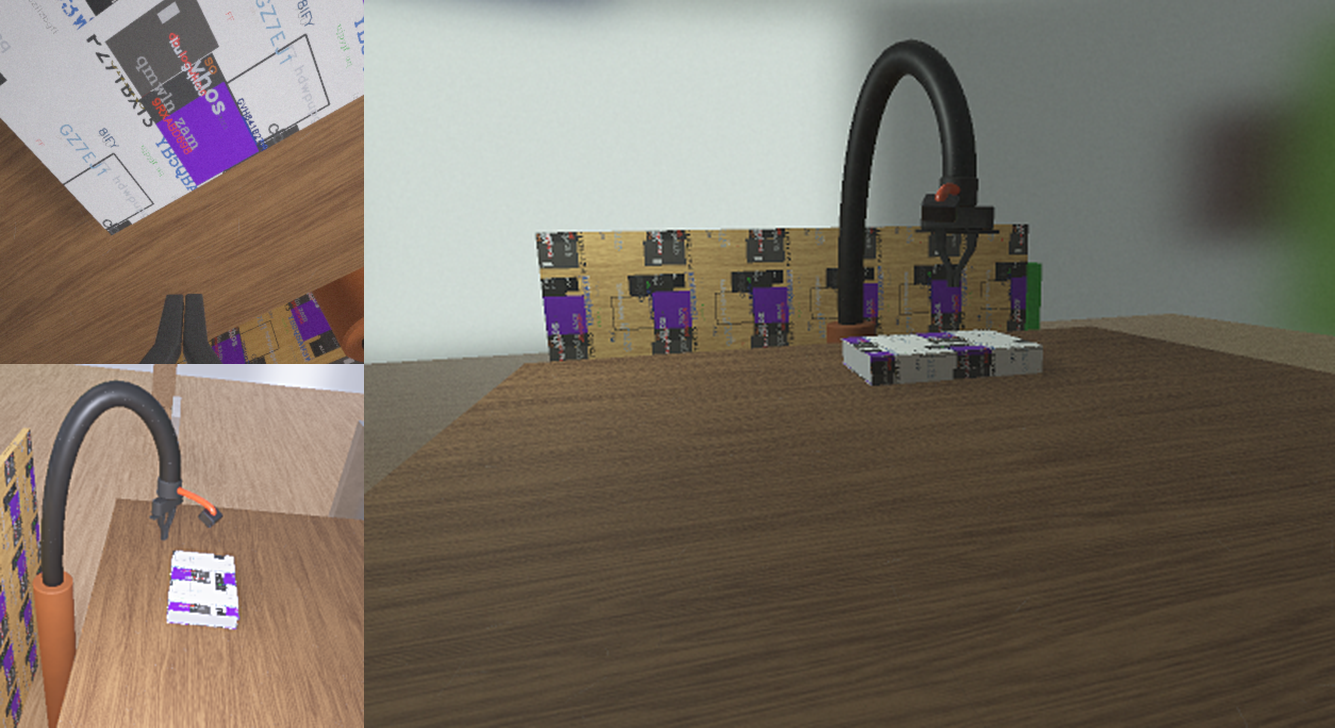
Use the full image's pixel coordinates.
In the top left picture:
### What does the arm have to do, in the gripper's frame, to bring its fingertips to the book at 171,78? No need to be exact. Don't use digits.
Five millimetres to the left, then ninety-eight millimetres up, then sixty-four millimetres forward

